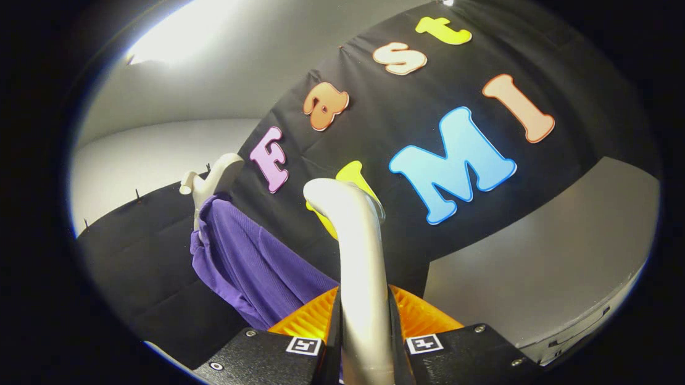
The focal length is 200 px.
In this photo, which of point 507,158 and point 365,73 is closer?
point 507,158

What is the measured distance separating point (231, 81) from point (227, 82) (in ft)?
0.170

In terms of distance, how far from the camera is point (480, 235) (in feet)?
1.743

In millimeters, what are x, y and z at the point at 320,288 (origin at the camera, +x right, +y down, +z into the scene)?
(-37, 169, 280)

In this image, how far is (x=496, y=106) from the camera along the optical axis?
45.4cm

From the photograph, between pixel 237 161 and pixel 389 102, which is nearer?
pixel 237 161

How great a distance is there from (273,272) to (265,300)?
0.085m

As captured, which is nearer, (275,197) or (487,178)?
(487,178)

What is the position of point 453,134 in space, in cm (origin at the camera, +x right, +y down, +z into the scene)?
(35.1, -21.8, 55.5)

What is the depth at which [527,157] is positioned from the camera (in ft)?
1.380

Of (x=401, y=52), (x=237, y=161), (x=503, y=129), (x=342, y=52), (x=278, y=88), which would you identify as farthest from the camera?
(x=278, y=88)

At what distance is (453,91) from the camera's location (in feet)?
1.740

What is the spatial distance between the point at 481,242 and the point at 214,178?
0.588m

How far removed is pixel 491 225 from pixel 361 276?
61.0 cm

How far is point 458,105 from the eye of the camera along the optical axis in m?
0.530

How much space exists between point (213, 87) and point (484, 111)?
2.598 metres

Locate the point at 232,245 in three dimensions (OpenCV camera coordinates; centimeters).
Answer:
(-19.3, 10.2, 30.3)

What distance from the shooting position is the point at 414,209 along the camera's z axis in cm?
65.9

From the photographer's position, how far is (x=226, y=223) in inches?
12.09

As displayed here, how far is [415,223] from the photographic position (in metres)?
0.659

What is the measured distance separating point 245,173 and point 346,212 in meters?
1.118

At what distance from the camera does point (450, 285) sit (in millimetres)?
299

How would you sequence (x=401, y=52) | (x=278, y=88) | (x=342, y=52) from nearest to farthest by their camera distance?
1. (x=401, y=52)
2. (x=342, y=52)
3. (x=278, y=88)
